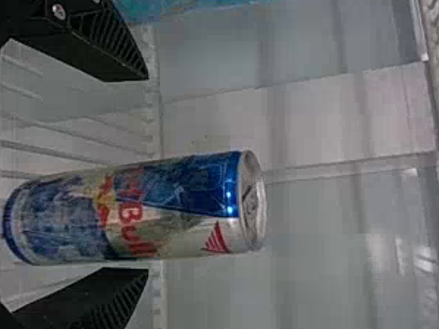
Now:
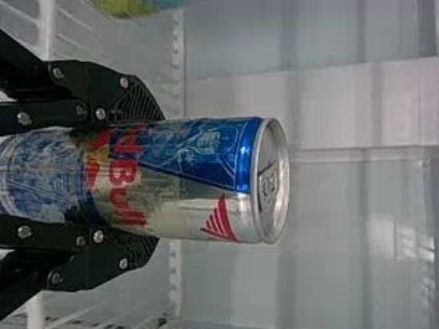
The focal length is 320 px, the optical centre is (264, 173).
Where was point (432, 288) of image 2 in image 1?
[438, 302]
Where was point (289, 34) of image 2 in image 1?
[267, 48]
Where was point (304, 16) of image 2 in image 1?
[280, 30]
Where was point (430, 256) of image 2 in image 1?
[434, 267]
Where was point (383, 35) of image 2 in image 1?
[363, 44]
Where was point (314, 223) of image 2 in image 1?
[310, 244]
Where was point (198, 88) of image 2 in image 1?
[175, 110]
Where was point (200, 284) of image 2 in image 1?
[191, 321]
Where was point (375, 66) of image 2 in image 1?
[357, 76]
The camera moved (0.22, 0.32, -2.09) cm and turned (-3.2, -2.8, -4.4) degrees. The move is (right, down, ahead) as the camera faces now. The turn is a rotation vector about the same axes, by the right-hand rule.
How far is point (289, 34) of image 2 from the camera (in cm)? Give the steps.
Same point in image 1: (267, 48)
Lens distortion: small
With the camera's turn undone = (267, 48) rotated by (3.2, 2.8, 4.4) degrees = (293, 28)
Parallax in y = 28 − 34 = -6 px, too small to triangulate
Depth ≈ 35.2 cm
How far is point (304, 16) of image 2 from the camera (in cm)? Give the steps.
Same point in image 1: (280, 30)
Lens distortion: small
With the camera's turn undone = (280, 30) rotated by (3.2, 2.8, 4.4) degrees = (308, 10)
Parallax in y = 10 − 16 = -6 px, too small to triangulate
Depth ≈ 34.9 cm
